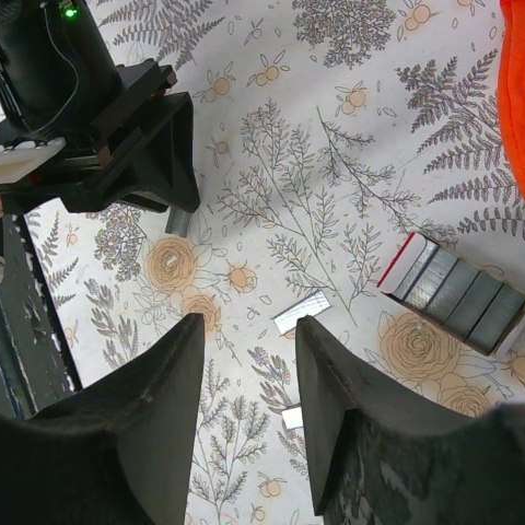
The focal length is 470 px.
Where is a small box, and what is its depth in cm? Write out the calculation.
Pixel: (464, 301)
Opposite edges: (393, 261), (519, 333)
Size in pixels = sqrt((519 - 393)^2 + (333 - 261)^2) = 145 px
Real size: about 7.5 cm
Distance = focal length * real size / size in pixels = 470 * 7.5 / 145 = 24.3 cm
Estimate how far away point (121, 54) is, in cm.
35.9
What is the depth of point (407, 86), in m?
0.279
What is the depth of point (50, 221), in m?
0.376
